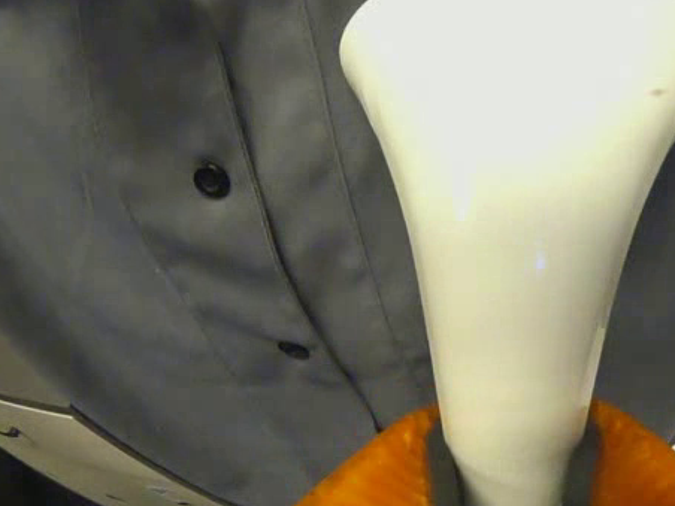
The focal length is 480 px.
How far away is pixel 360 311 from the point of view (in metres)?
0.214

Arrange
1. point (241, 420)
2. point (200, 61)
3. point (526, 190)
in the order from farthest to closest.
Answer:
point (241, 420) → point (200, 61) → point (526, 190)

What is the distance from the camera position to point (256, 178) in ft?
0.625

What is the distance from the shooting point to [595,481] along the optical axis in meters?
0.082

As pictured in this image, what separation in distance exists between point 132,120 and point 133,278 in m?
0.100

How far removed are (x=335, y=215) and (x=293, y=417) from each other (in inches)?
6.61

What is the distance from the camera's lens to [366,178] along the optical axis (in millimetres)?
181

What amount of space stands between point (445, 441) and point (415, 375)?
0.386 feet

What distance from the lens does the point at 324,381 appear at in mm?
252

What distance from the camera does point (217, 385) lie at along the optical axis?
0.292 m

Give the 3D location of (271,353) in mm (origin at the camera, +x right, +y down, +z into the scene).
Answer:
(-39, 61, 253)

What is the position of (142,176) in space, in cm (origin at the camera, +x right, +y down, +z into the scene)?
(-9.3, -3.5, 20.6)

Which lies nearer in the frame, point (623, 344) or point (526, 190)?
point (526, 190)

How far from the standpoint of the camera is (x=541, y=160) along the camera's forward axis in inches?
3.40

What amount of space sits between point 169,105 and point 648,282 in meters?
0.220

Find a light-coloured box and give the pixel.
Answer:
[38, 417]

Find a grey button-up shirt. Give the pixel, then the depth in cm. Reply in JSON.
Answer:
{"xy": [172, 141], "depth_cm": 19.4}

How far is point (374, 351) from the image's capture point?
0.225 m

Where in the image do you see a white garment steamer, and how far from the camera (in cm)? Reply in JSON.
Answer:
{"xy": [521, 155], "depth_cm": 8.7}
